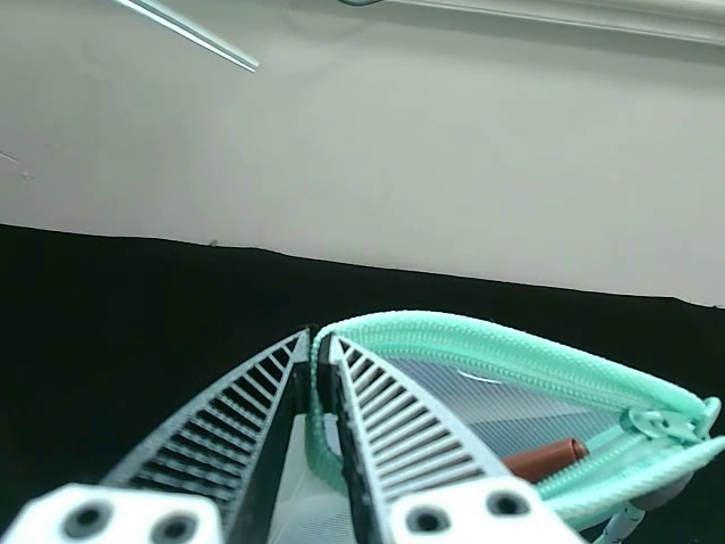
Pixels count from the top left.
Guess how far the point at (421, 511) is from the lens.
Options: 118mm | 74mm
74mm

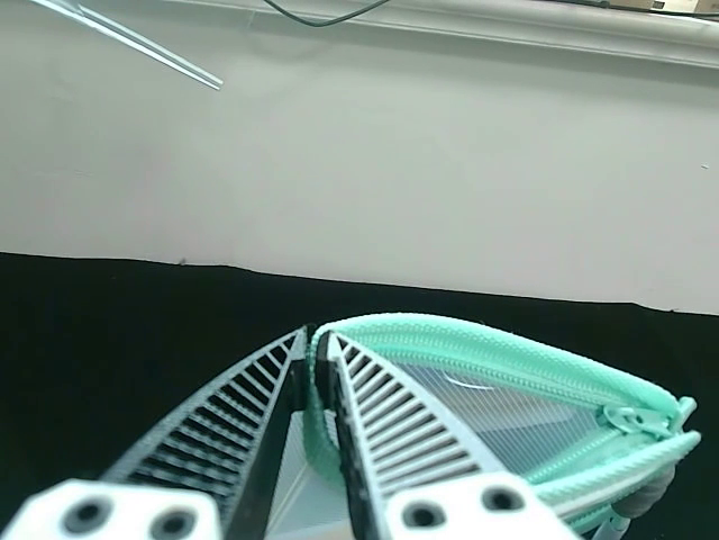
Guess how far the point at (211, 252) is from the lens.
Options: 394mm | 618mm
618mm

